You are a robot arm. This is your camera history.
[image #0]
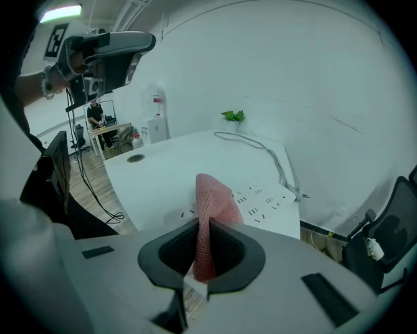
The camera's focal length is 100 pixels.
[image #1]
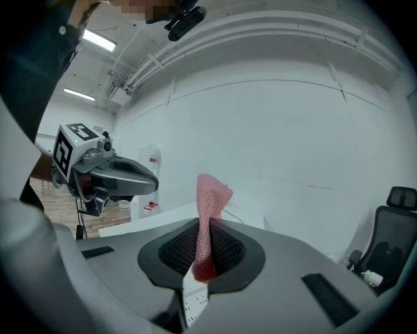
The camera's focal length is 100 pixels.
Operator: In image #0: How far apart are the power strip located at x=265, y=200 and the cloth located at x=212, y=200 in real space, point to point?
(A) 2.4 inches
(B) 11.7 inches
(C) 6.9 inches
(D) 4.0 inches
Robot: D
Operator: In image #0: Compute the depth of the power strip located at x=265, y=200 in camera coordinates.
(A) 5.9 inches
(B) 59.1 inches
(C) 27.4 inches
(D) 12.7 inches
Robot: A
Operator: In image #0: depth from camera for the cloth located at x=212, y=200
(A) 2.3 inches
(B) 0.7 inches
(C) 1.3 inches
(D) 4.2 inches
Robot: D
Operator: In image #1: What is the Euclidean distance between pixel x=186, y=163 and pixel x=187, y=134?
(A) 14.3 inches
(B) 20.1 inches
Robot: A
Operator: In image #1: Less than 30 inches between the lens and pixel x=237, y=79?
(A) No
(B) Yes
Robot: A
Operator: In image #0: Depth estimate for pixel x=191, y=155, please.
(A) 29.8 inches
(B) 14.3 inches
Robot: B
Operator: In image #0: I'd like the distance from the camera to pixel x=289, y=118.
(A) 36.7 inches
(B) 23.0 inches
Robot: B
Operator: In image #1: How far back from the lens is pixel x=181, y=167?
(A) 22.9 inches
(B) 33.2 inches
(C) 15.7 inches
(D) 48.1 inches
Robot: D
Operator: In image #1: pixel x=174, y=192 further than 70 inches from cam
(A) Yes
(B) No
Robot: B
